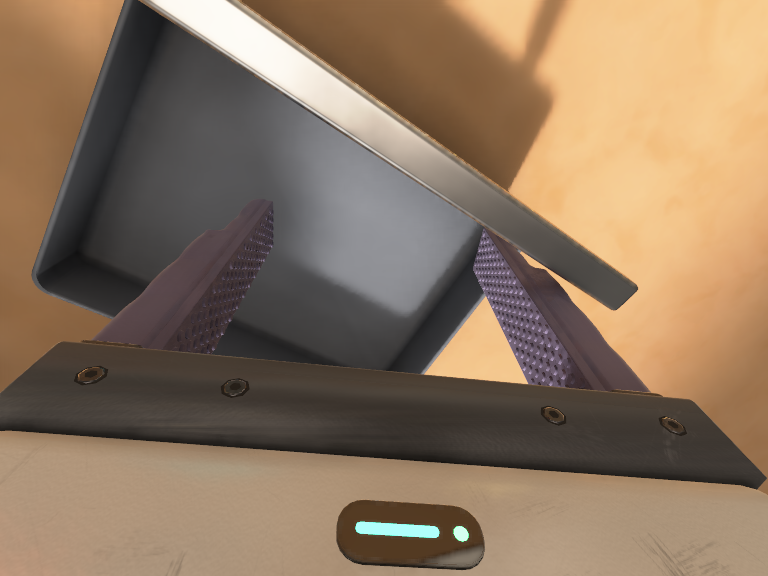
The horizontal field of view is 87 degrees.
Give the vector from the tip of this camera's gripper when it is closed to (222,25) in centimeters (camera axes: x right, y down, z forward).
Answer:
(-3.6, -3.8, -10.8)

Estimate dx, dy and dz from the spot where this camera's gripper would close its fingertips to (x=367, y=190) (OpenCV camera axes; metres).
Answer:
(-0.007, -0.034, 0.043)

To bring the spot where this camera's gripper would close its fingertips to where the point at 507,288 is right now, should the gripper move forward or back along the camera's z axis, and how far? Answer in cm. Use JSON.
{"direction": "back", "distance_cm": 4.2}

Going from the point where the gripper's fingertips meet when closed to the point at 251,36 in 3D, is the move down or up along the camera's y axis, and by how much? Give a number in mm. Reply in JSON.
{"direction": "up", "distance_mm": 36}

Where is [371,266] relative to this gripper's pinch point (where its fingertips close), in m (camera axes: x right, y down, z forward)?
(-0.005, 0.012, 0.066)

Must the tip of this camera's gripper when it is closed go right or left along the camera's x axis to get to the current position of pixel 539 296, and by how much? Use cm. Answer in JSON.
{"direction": "right", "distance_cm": 5.9}

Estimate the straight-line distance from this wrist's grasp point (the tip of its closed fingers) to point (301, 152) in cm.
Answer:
7.5

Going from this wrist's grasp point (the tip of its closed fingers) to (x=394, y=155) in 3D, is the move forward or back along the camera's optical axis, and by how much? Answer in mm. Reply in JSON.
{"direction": "back", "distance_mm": 88}

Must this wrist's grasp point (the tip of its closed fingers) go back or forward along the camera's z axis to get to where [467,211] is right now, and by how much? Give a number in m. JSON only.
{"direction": "back", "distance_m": 0.078}

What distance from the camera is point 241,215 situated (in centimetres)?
17.4

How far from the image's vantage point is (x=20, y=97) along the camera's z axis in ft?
0.704

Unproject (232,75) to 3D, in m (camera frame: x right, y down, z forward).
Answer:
(-0.080, -0.112, 0.214)

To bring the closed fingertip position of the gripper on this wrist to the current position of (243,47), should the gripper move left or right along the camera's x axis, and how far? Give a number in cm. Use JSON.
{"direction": "left", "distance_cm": 3.2}

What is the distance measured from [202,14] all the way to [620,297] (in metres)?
0.159

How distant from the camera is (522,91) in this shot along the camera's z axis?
247 millimetres

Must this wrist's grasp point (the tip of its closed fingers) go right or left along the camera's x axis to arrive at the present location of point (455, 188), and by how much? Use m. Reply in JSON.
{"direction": "right", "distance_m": 0.025}

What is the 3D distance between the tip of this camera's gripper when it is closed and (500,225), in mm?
85

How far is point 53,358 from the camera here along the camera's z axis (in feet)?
0.233
